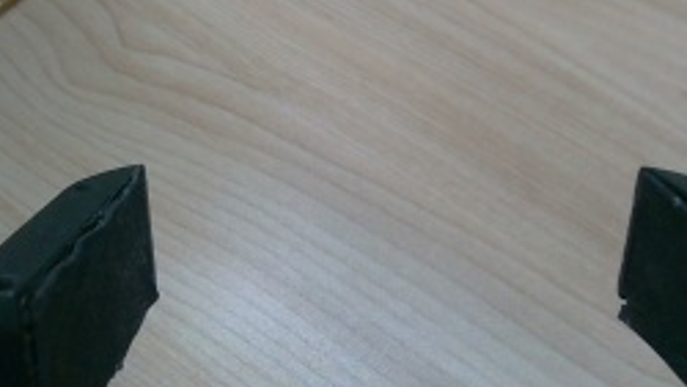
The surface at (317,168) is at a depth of 21 centimeters.
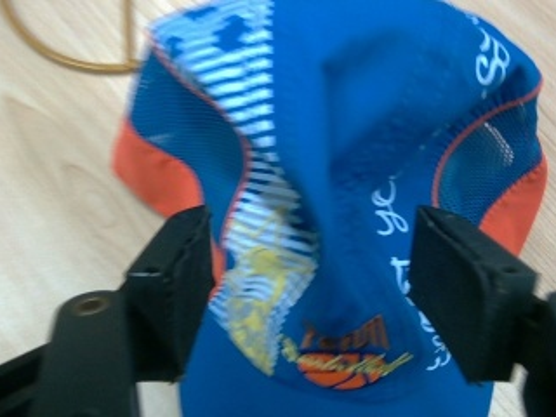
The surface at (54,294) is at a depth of 20 centimeters.
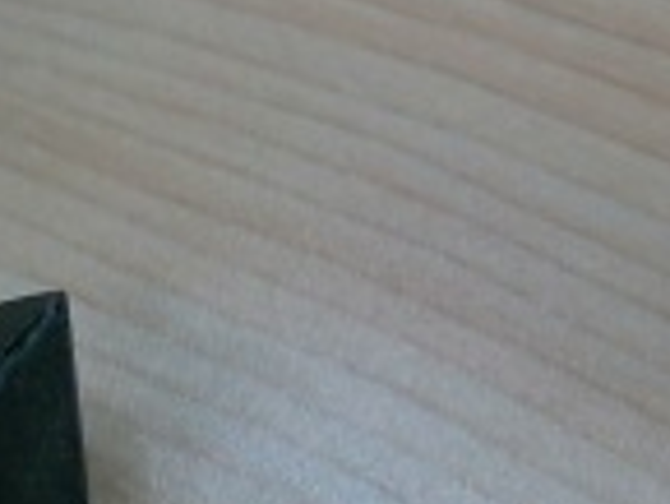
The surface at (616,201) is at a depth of 12 centimeters.
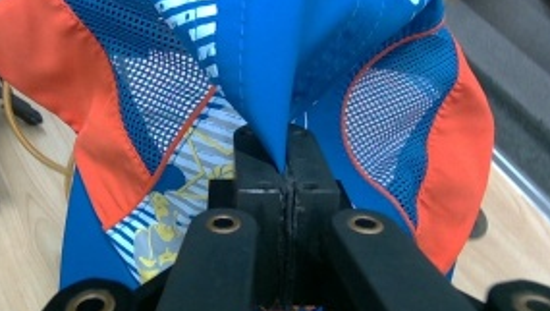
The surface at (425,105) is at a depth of 14 centimeters.
